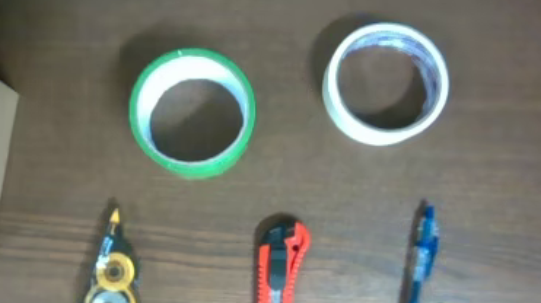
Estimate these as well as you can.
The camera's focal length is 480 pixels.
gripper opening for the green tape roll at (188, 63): 8.9 cm
